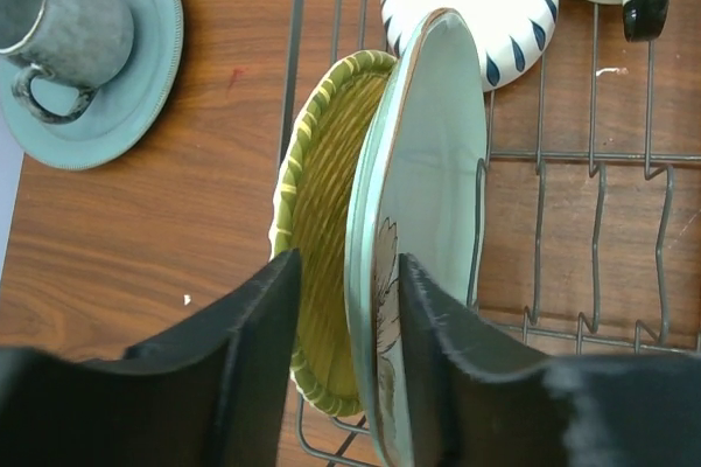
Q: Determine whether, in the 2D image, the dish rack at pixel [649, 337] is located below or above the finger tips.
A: Below.
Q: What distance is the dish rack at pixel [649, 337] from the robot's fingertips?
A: 22.6 centimeters.
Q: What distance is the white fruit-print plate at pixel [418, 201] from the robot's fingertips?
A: 6.2 centimeters.
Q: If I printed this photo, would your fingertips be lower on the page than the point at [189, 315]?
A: No.
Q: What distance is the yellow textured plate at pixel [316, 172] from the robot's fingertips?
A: 4.3 centimeters.
